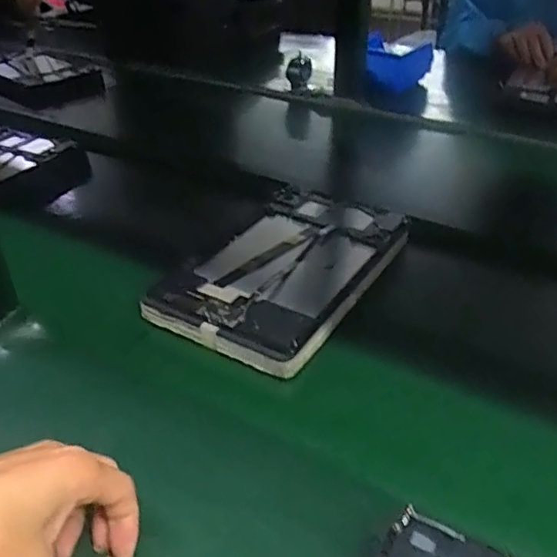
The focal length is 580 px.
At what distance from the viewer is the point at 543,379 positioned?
566mm

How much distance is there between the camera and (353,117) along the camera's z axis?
0.986 metres

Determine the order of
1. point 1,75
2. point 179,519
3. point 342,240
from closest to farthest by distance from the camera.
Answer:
1. point 179,519
2. point 342,240
3. point 1,75

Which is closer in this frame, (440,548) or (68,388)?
(440,548)

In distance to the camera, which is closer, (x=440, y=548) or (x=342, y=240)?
(x=440, y=548)

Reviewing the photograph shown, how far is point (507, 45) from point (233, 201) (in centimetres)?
58.8

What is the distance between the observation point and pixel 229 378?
0.453 meters

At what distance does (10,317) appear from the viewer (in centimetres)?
49.6

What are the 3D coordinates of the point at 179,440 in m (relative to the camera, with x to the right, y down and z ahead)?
(-0.070, 0.114, 0.407)

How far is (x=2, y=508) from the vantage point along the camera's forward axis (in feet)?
0.870

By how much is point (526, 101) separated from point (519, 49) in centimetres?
15.1

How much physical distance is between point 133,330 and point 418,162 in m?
0.624

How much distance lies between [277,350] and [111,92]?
878 millimetres

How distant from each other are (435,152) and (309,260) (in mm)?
505

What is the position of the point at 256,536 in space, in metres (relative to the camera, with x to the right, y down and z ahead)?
(-0.013, 0.153, 0.343)

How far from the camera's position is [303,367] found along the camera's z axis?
459 millimetres

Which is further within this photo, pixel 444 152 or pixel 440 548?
pixel 444 152

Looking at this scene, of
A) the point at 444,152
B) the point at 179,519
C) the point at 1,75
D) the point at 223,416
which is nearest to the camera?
the point at 179,519

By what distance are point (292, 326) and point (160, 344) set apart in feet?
0.385

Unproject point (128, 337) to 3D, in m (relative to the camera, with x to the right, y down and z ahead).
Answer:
(-0.130, 0.051, 0.502)

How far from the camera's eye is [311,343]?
1.514 ft

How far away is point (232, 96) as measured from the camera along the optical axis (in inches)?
42.11

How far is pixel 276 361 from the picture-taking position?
0.445m
